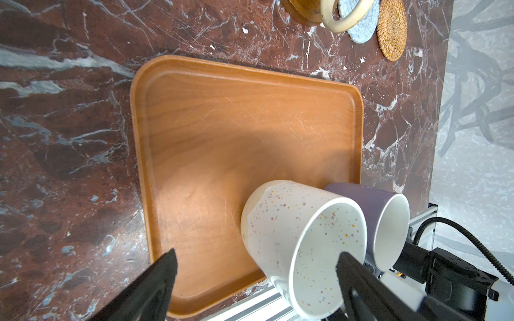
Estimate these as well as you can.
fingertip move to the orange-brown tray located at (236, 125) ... left 1.9 centimetres, up 3.3 centimetres, forward 12.4 centimetres
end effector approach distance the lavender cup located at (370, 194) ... 11.4 centimetres
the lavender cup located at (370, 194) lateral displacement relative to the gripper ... right 13.9 centimetres
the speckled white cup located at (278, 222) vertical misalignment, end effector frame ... down 2.2 centimetres
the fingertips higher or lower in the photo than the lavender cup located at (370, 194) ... lower
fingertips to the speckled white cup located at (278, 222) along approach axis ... 5.0 centimetres
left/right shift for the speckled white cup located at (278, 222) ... right 2.0 centimetres
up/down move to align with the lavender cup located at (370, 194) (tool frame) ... down 4.4 centimetres
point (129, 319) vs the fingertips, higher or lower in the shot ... lower
